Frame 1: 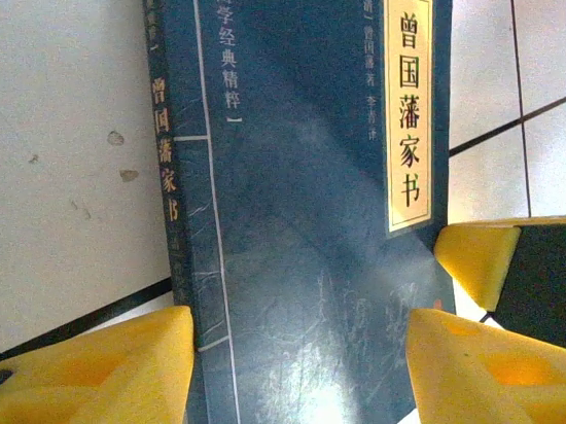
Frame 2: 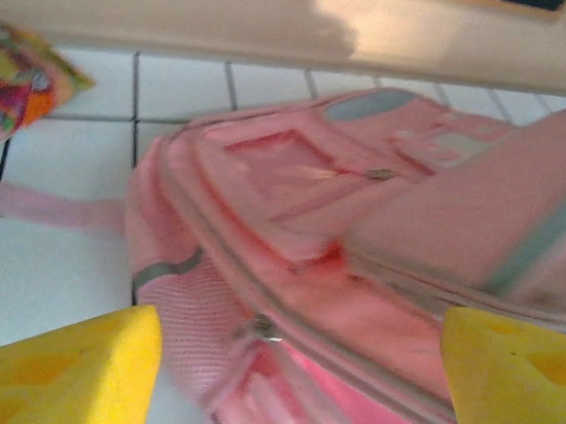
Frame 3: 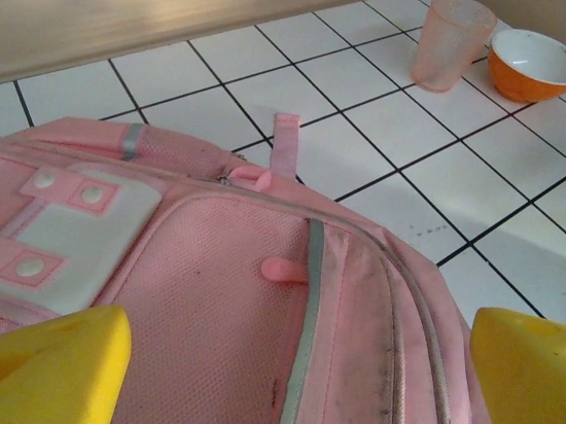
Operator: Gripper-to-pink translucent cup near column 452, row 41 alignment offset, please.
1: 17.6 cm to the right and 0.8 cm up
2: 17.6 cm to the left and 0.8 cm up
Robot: 1
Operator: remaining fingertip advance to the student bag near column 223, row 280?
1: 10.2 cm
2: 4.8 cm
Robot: 1
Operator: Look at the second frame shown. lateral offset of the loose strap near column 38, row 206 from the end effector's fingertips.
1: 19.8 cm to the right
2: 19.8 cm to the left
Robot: 2
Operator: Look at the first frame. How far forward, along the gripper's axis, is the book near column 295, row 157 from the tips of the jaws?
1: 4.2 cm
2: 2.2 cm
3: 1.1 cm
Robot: 1
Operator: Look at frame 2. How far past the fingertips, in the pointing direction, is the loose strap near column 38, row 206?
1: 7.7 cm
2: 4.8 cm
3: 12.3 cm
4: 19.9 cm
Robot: 4
